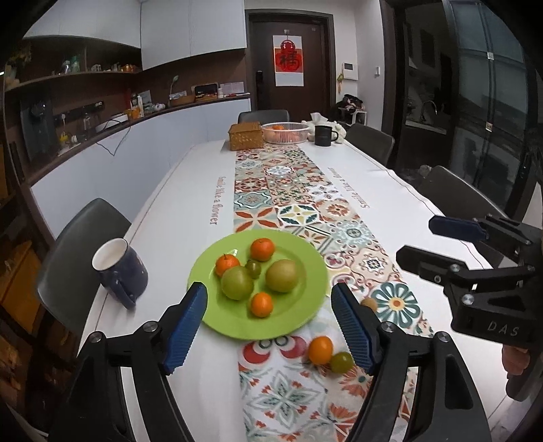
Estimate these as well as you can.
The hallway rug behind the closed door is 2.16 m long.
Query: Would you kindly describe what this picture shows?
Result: A black robot gripper reaches over a white dining table with a patterned runner, a green plate of orange and green fruit, some loose fruit and mugs, with dark chairs around it and a kitchen counter behind.
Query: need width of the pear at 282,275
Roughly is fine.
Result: 48 mm
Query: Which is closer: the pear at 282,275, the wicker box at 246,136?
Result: The pear
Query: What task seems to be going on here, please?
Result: Sorting fruit onto a plate
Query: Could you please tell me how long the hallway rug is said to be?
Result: 2.16 m
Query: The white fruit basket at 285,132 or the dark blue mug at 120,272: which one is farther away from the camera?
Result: The white fruit basket
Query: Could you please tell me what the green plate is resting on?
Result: The green plate is on the white table, partly over the patterned table runner.
